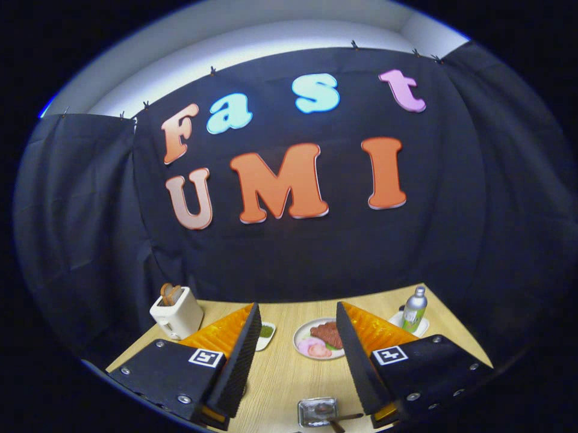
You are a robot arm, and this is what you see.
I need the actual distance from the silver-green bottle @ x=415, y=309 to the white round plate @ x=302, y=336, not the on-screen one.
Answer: 34.9 cm
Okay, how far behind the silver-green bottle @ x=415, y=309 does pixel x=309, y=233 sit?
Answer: 38.9 cm
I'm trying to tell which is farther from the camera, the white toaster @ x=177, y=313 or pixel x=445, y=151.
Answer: pixel x=445, y=151
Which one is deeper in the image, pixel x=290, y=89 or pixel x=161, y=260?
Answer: pixel x=161, y=260
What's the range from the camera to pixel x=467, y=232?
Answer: 61.8 cm
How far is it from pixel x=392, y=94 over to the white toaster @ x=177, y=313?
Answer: 121.9 cm
